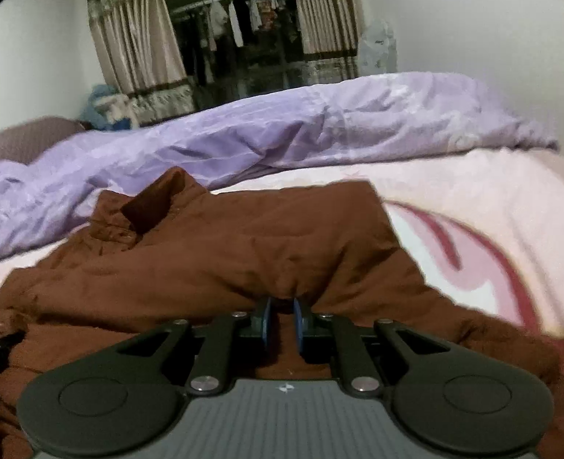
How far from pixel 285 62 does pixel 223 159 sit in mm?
2927

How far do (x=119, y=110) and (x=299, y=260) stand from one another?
2442 mm

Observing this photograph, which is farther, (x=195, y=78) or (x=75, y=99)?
(x=195, y=78)

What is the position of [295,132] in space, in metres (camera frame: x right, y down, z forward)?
(0.019, -0.143, 0.384)

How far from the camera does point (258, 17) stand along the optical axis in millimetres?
2167

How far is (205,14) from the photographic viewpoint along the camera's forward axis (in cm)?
205.5

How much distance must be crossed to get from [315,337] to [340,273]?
0.056m

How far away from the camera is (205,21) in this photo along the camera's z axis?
6.895 feet

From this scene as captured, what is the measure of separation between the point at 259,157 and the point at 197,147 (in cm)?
11.1

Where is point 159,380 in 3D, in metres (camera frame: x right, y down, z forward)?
(-0.029, 0.035, 0.052)

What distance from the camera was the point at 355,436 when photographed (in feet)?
0.124

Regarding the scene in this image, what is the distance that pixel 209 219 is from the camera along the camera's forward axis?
0.842 feet

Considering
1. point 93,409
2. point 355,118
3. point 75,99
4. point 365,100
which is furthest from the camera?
point 75,99

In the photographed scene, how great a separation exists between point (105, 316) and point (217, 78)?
10.750 feet

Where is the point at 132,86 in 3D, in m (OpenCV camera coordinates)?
(-1.258, -1.212, 1.801)

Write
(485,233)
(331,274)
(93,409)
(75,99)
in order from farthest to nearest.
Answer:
(75,99) > (485,233) > (331,274) > (93,409)

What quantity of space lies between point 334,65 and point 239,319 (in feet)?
7.821

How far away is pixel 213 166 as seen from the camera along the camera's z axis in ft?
1.329

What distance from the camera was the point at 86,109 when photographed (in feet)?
5.836

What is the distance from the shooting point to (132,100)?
6.071 ft

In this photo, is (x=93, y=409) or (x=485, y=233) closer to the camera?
(x=93, y=409)

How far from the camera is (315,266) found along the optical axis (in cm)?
14.1

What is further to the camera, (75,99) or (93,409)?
(75,99)
